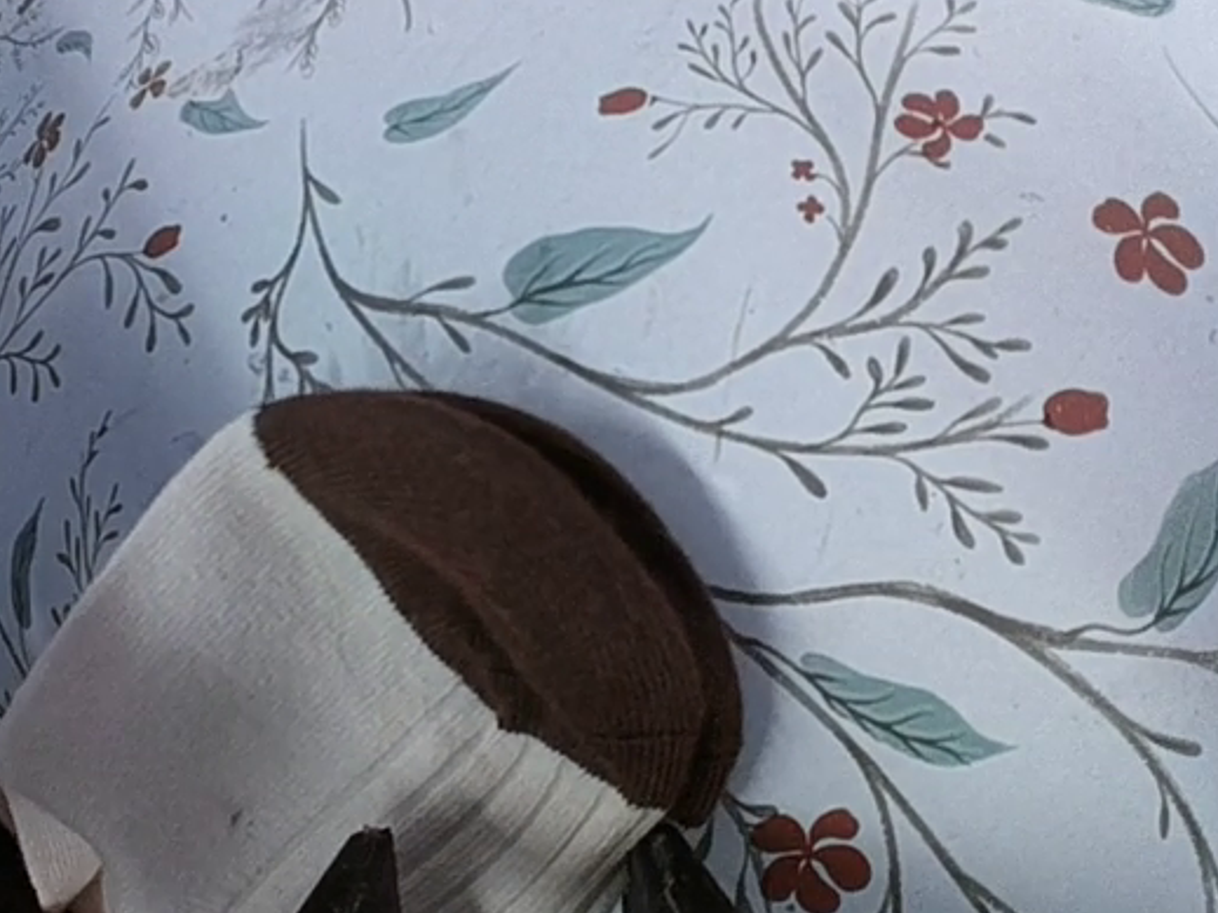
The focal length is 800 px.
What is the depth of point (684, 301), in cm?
11.0
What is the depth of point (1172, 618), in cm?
7.5
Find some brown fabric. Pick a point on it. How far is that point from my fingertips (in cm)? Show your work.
Where the fingertips would meet: at (514, 861), depth ≈ 9.3 cm
Brown fabric: at (555, 592), depth ≈ 9.5 cm
Ahead = object depth − fingertip depth = 9.5 − 9.3 = 0.2 cm
Right of the fingertips ≈ 0.5 cm
Down from the fingertips ≈ -3.6 cm
Total distance = √(ahead² + right² + down²) = √(0.2² + 0.5² + (-3.6)²) = 3.6 cm
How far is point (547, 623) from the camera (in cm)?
9.4
